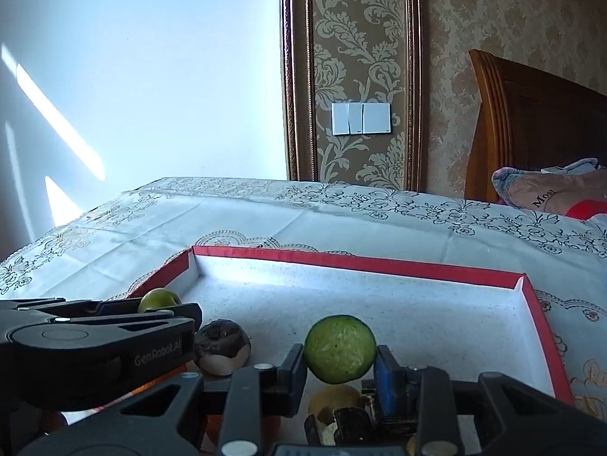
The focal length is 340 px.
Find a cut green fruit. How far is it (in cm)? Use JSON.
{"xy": [339, 348], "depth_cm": 13.1}
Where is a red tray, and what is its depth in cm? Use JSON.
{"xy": [540, 320], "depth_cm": 21.3}
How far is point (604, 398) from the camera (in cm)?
17.7
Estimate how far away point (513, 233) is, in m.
0.42
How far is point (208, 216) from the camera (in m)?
0.49
